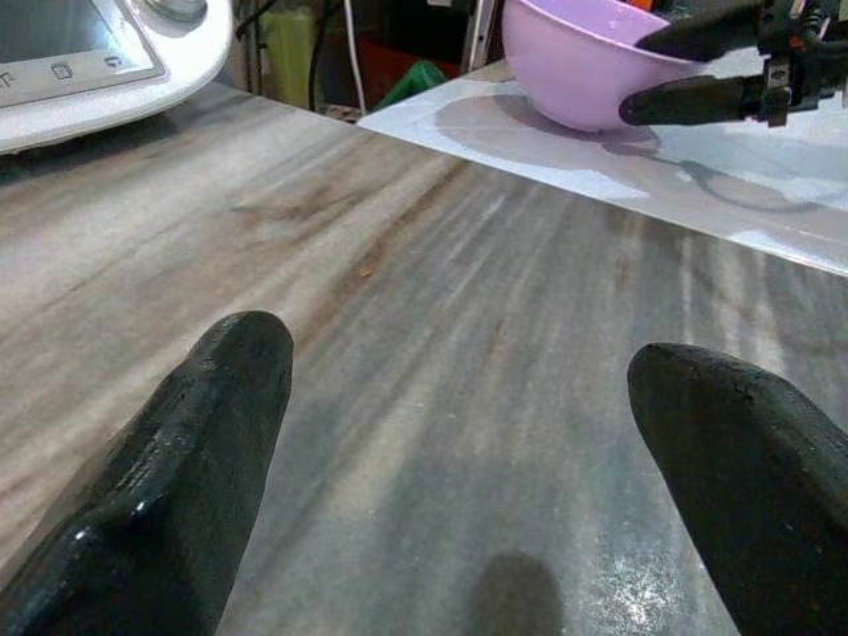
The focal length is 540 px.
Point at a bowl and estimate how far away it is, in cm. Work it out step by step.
Pixel: (582, 66)
Endpoints: (509, 65), (702, 65)
Size in the image = 702 - 509 = 193 px
Real size ≈ 11.4 cm
Depth = focal length × real size / size in the image = 540 × 11.4 / 193 = 31.9 cm
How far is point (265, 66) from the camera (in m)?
0.658
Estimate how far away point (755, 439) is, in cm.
6.7
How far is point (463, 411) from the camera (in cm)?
16.1
